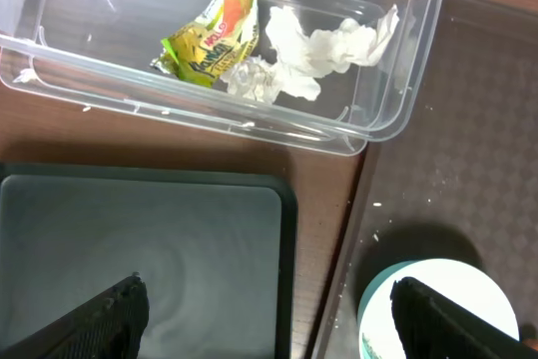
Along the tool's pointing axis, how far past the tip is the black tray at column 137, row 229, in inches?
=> About 6.5 in
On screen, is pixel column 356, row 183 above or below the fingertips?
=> Above
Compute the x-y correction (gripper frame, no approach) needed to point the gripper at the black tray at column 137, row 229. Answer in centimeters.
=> Left 11.5 cm, down 9.2 cm
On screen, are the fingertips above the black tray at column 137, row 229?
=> No
